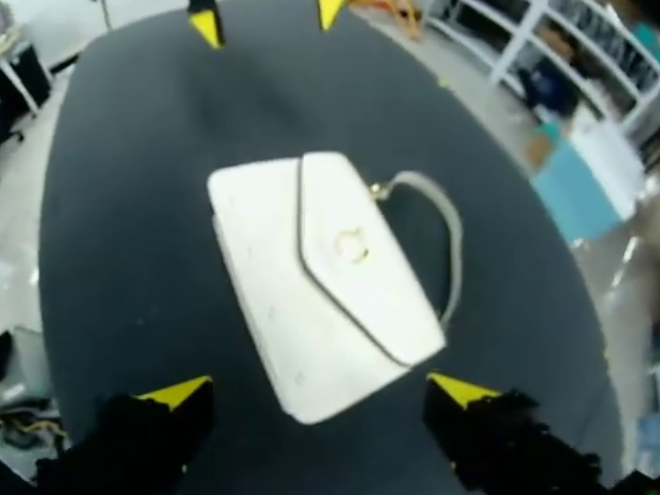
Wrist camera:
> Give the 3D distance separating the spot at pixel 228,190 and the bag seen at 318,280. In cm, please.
10.0
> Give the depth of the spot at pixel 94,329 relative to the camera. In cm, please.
19.9
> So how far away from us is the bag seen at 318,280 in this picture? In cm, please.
19.6
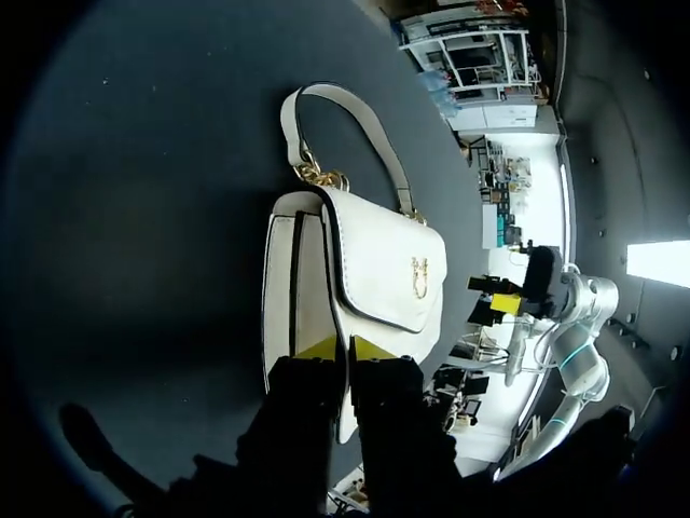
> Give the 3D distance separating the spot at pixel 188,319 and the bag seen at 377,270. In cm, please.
10.6
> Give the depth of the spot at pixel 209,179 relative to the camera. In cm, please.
9.9
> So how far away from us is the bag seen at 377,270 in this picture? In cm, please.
12.4
